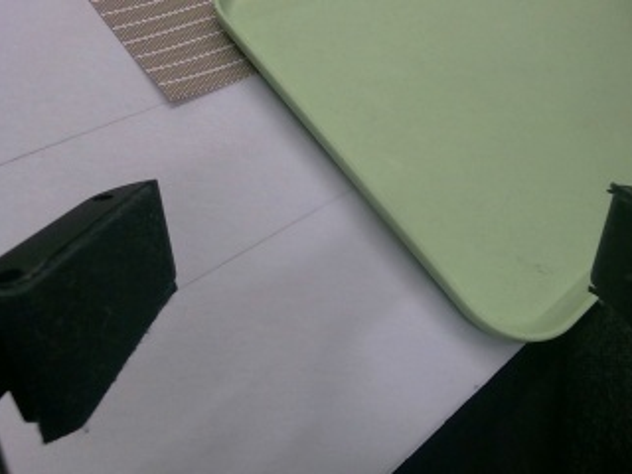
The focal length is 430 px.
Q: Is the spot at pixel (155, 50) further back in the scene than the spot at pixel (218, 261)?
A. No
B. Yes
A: B
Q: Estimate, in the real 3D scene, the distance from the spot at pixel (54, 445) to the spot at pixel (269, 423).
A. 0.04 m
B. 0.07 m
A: B
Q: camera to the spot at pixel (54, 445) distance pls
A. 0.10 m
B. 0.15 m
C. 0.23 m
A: B
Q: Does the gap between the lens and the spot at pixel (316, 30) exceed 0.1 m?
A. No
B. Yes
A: B
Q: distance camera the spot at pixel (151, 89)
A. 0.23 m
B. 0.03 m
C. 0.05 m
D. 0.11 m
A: A
